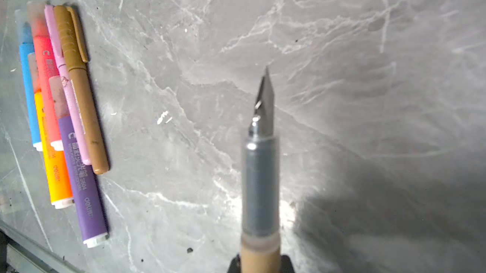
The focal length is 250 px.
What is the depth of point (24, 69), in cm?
23.5
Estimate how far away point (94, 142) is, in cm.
18.6
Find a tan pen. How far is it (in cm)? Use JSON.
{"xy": [66, 18], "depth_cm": 20.5}
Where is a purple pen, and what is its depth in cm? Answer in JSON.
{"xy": [86, 193], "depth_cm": 18.9}
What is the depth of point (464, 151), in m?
0.084
